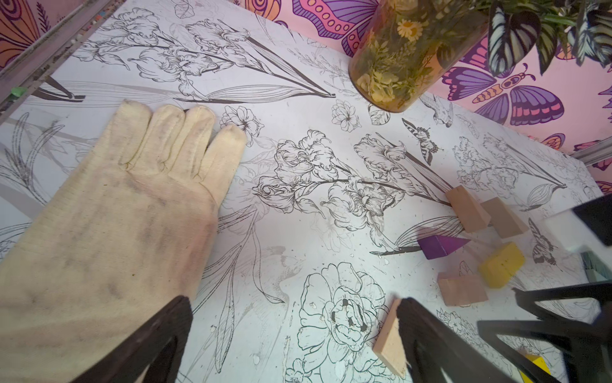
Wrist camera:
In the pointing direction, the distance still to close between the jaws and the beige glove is 7.5 cm.
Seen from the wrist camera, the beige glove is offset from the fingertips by 15.1 cm to the left.
